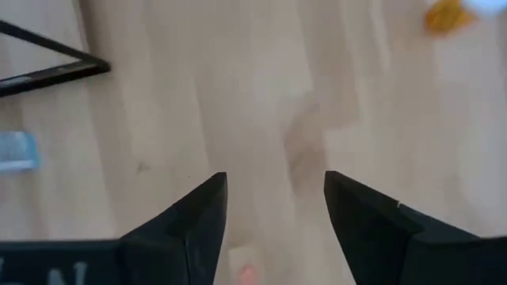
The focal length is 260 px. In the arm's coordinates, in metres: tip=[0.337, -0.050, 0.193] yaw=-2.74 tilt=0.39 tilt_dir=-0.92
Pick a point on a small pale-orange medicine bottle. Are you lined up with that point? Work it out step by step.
Small pale-orange medicine bottle: at (451, 14)
Going straight down, the gripper lands at: (279, 158)
Gap right in the picture ≈ 0.172 m
Gap up in the picture ≈ 0.146 m
Picture right, in the arm's axes = (cos(yaw), sin(yaw)) = (cos(-2.74), sin(-2.74)) = (-0.920, -0.391)
Picture up, in the arm's axes = (-sin(yaw), cos(yaw)) = (0.391, -0.920)
Move = gap right × picture right + gap up × picture up = 0.172 × (-0.920, -0.391) + 0.146 × (0.391, -0.920) = (-0.101, -0.202) m
New position = tip + move = (0.337, -0.050) + (-0.101, -0.202) = (0.236, -0.252) m
Length of the move = √((-0.101)² + (-0.202)²) = 0.226 m
Lined up (within 0.02 m)? 0.226 ≥ 0.02, so no
